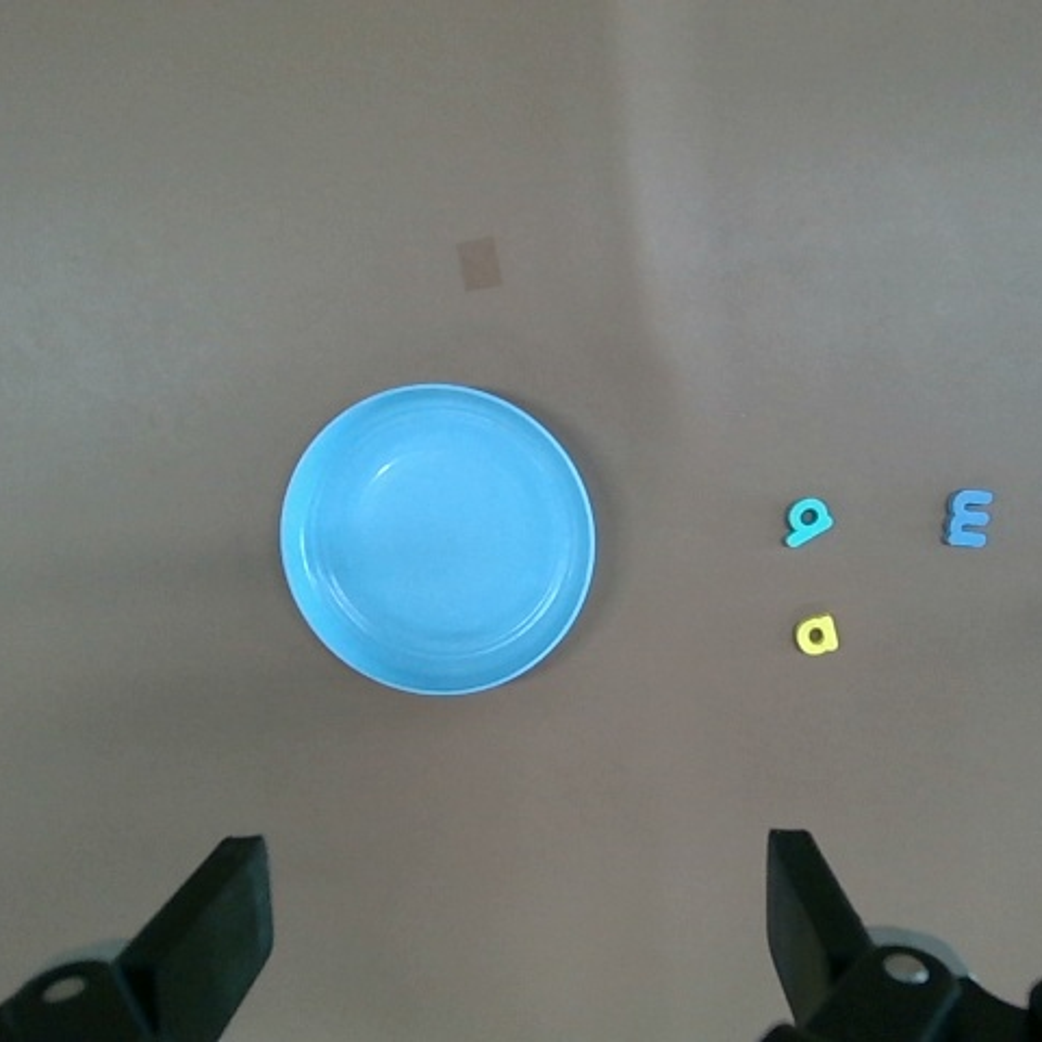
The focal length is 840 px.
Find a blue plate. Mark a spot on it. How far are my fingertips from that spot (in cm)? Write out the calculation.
Where the fingertips would meet: at (522, 848), depth ≈ 16.4 cm
Blue plate: at (435, 522), depth ≈ 54.6 cm
Ahead = object depth - fingertip depth = 54.6 - 16.4 = 38.2 cm
Right of the fingertips ≈ -8.1 cm
Down from the fingertips ≈ -6.8 cm
Total distance = √(ahead² + right² + down²) = √(38.2² + (-8.1)² + (-6.8)²) = 39.6 cm
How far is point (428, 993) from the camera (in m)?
0.609
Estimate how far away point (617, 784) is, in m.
0.578
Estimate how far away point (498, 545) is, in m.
0.548
